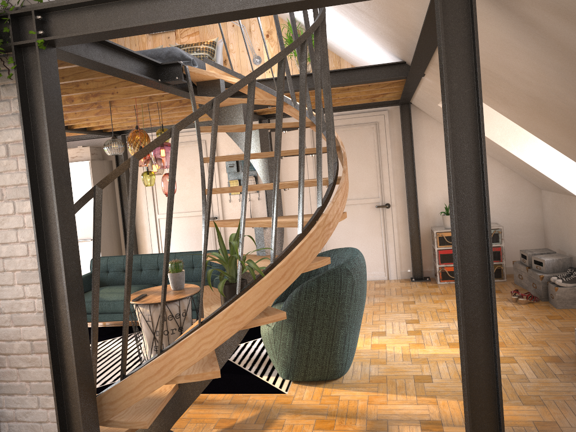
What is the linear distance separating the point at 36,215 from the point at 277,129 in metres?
1.30

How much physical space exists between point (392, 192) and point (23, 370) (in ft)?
16.8

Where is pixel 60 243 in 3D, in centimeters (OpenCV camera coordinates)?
(-107, 23, 234)

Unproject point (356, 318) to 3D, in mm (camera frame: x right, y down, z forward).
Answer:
(520, 942, 3791)

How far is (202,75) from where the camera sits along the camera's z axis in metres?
3.88

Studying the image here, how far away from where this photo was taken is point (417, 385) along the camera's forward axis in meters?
3.65

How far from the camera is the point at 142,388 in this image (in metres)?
2.55

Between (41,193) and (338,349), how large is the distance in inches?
93.1

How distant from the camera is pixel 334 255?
4.30 meters

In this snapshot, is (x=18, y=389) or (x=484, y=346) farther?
(x=18, y=389)

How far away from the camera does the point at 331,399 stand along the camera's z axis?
3.54m

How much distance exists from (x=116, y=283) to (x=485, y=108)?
4.67 meters

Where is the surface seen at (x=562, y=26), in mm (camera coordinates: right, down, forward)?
(1054, -647, 1912)

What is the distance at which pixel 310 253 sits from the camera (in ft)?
9.27

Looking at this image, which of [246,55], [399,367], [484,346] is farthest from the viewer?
[246,55]

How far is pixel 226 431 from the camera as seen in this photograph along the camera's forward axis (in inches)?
127

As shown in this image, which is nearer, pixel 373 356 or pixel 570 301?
pixel 373 356

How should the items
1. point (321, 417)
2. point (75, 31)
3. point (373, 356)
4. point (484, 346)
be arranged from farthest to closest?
point (373, 356) > point (321, 417) > point (75, 31) > point (484, 346)

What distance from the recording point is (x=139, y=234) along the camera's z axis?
7519mm

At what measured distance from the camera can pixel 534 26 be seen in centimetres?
207

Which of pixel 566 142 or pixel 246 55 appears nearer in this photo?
pixel 566 142

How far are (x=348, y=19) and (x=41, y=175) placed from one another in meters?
2.85

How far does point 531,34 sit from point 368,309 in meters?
3.95
